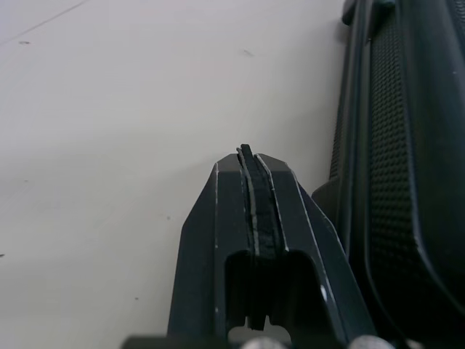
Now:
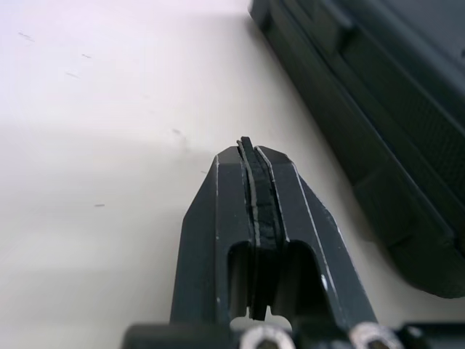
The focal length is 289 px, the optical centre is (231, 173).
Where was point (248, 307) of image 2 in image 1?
on the gripper
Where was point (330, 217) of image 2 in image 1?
on the gripper
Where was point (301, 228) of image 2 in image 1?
on the gripper
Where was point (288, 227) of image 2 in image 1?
on the gripper
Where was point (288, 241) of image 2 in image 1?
on the gripper
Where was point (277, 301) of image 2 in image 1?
on the gripper
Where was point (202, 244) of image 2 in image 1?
on the gripper
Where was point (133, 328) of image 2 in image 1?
on the gripper
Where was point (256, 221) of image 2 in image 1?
on the gripper
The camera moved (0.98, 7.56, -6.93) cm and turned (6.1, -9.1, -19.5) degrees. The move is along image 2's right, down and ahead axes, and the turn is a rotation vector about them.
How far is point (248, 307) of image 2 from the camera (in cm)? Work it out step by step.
In image 1: it moves with the camera, so can't triangulate
Estimated depth ~ 6.5 cm
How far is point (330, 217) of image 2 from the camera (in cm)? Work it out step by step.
In image 1: it moves with the camera, so can't triangulate
Estimated depth ~ 6.2 cm
